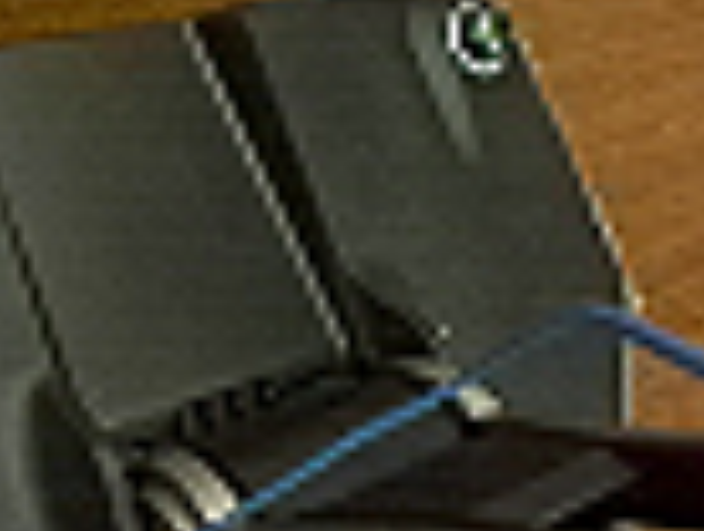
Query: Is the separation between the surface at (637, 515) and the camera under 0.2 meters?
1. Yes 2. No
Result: 2
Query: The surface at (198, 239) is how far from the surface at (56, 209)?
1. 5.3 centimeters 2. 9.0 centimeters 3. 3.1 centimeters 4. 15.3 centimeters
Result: 2
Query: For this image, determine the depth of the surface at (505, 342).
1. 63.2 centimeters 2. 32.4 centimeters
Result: 1
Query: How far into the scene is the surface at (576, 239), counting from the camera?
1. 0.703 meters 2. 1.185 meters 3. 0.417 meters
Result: 1
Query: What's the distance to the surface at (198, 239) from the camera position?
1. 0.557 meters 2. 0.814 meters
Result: 1
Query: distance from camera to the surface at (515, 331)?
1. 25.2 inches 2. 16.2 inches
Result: 1
